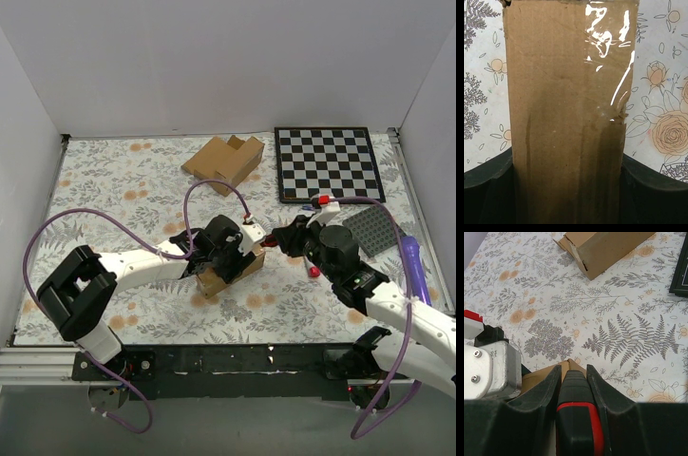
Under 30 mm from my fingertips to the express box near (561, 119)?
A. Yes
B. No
B.
